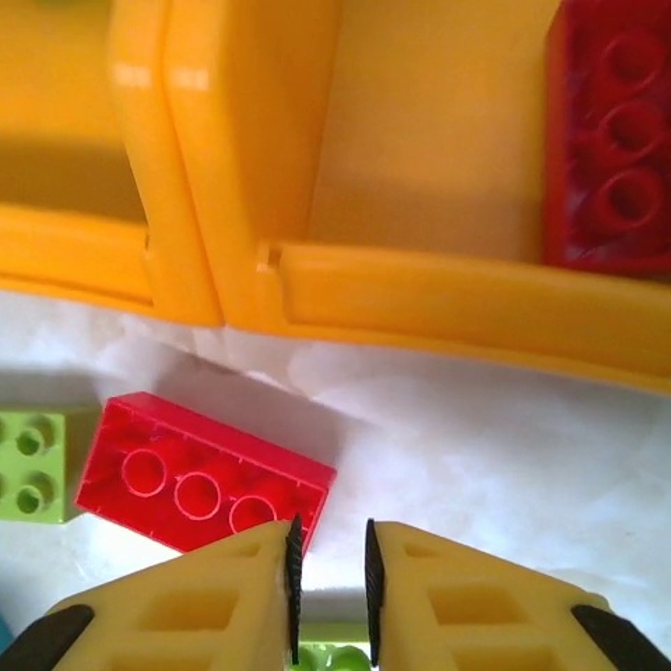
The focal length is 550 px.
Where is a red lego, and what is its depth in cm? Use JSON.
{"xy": [182, 478], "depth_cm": 14.8}
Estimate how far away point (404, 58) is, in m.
0.16
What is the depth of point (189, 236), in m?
0.11
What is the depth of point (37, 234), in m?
0.13
